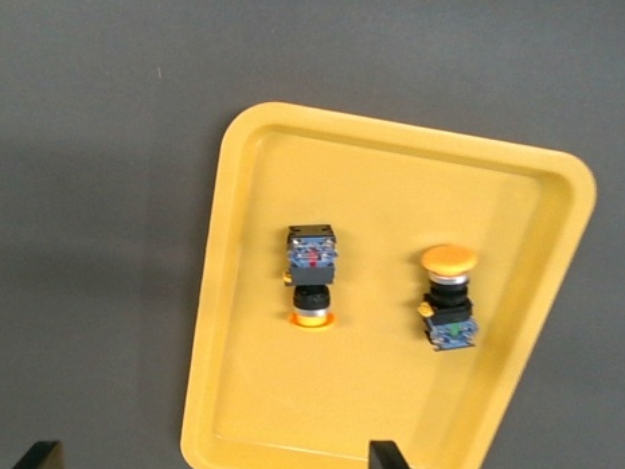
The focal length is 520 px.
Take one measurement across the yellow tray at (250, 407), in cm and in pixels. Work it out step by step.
Actual size ≈ 26.3 cm
Opposite edges: (202, 282), (536, 340)
Apparent size = √((536 − 202)² + (340 − 282)²) = 339 px
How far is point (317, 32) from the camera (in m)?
0.35
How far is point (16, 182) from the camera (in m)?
0.41
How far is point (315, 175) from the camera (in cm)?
39.0
